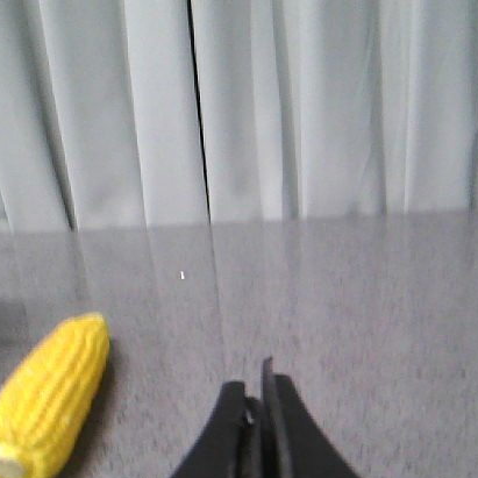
What distance separates the corn near (x=22, y=442) from the camera? Answer: 11.7 inches
In the gripper's own frame, what's the up/down move from the current aim to the corn near (x=22, y=442)? Answer: down 4.7 inches
What direction, left or right, puts the gripper in line with the corn near (x=22, y=442)? Answer: left
